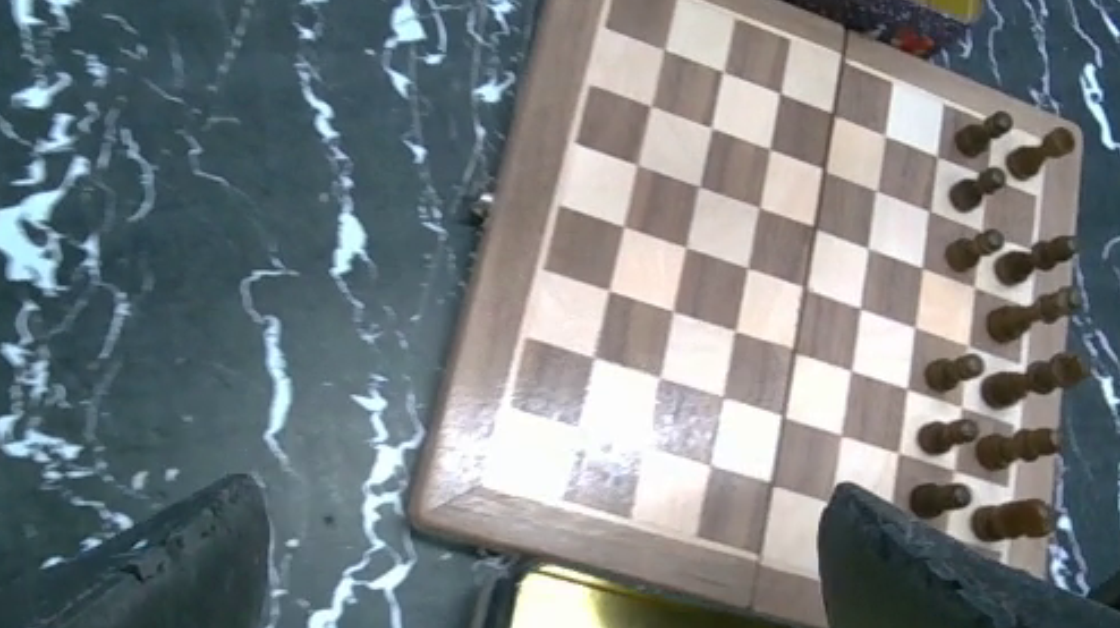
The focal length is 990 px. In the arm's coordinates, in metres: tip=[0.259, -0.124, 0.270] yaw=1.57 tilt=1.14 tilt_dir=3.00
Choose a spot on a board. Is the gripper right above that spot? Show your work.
Board: at (717, 298)
Going straight down, the gripper lands at: (364, 578)
Offset right in the image ≈ 0.143 m
Offset up in the image ≈ 0.121 m
Image right, in the arm's axes = (cos(yaw), sin(yaw)) = (cos(1.57), sin(1.57)) = (0.001, 1.000)
Image up, in the arm's axes = (-sin(yaw), cos(yaw)) = (-1.000, 0.001)
Move = offset right × image right + offset up × image up = 0.143 × (0.001, 1.000) + 0.121 × (-1.000, 0.001) = (-0.121, 0.143) m
New position = tip + move = (0.259, -0.124) + (-0.121, 0.143) = (0.138, 0.019) m
Distance to move = √((-0.121)² + 0.143²) = 0.187 m
Lined up (within 0.02 m)? 0.187 ≥ 0.02, so no
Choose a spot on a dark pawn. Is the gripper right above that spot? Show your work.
Dark pawn: at (978, 137)
Going straight down, the gripper lands at: (364, 578)
Offset right in the image ≈ 0.282 m
Offset up in the image ≈ 0.214 m
Image right, in the arm's axes = (cos(yaw), sin(yaw)) = (cos(1.57), sin(1.57)) = (0.001, 1.000)
Image up, in the arm's axes = (-sin(yaw), cos(yaw)) = (-1.000, 0.001)
Move = offset right × image right + offset up × image up = 0.282 × (0.001, 1.000) + 0.214 × (-1.000, 0.001) = (-0.214, 0.282) m
New position = tip + move = (0.259, -0.124) + (-0.214, 0.282) = (0.045, 0.158) m
Distance to move = √((-0.214)² + 0.282²) = 0.354 m
Lined up (within 0.02 m)? 0.354 ≥ 0.02, so no
